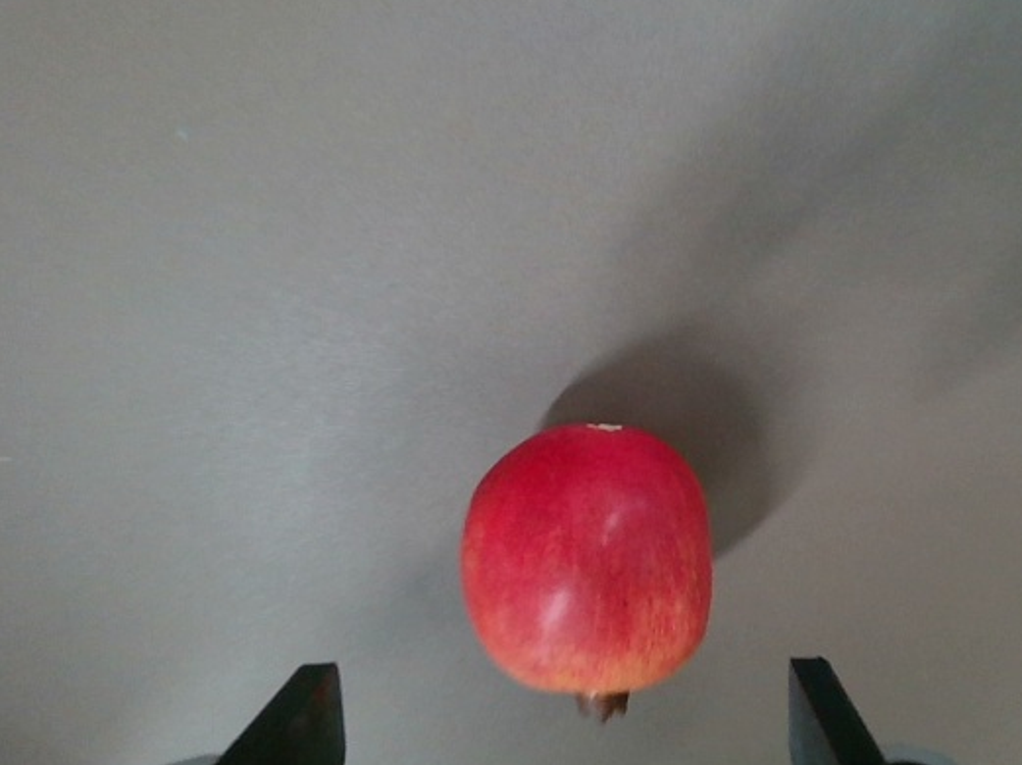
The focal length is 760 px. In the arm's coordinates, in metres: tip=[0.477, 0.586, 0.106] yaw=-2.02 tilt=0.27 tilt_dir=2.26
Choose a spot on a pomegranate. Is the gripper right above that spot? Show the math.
Pomegranate: pixel (587, 546)
Where the gripper would land: (584, 598)
Offset right in the image ~ 0.000 m
Offset up in the image ~ 0.011 m
Image right, in the arm's axes = (cos(yaw), sin(yaw)) = (cos(-2.02), sin(-2.02)) = (-0.434, -0.901)
Image up, in the arm's axes = (-sin(yaw), cos(yaw)) = (0.901, -0.434)
Move = offset right * image right + offset up * image up = 0.000 * (-0.434, -0.901) + 0.011 * (0.901, -0.434) = (0.010, -0.005) m
Goal = tip + move = (0.477, 0.586) + (0.010, -0.005) = (0.487, 0.581) m
Distance to move = sqrt(0.010**2 + (-0.005)**2) = 0.011 m
Lined up (within 0.02 m)? 0.011 < 0.02, so yes
